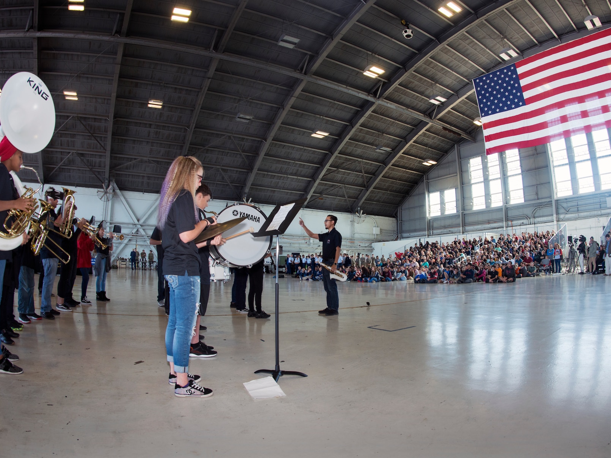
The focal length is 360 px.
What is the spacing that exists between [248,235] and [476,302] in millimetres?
5172

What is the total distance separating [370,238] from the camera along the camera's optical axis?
117ft

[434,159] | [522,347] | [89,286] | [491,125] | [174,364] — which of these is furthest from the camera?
[434,159]

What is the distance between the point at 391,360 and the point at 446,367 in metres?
0.47

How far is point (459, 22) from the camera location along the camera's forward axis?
19.1 m

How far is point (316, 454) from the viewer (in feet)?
5.37

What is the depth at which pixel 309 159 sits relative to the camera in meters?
28.1

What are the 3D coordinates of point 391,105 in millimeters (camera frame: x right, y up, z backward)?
(5720, 8138, -23897)

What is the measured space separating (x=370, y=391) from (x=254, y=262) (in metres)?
2.65

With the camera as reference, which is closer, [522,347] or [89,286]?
[522,347]

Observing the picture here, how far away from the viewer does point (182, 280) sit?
2.61 m

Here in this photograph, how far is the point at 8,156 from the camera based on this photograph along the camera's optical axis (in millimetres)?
3168

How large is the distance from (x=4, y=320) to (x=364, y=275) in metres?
18.2

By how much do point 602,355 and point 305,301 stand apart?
6.23m

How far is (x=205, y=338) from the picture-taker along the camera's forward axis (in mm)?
4284

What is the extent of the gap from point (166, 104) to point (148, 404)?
22.4 meters

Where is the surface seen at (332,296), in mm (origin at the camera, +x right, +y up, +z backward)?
(461, -1142, -6190)

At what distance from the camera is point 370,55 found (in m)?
20.7

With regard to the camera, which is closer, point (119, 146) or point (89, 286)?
point (89, 286)

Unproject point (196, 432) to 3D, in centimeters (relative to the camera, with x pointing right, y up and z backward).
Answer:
(-56, -106, -191)

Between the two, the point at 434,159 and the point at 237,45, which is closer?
the point at 237,45

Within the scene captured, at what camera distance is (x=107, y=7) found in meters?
16.7

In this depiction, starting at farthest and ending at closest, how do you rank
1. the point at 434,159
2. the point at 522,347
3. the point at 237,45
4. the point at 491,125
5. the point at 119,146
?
the point at 434,159 > the point at 119,146 > the point at 237,45 > the point at 491,125 > the point at 522,347
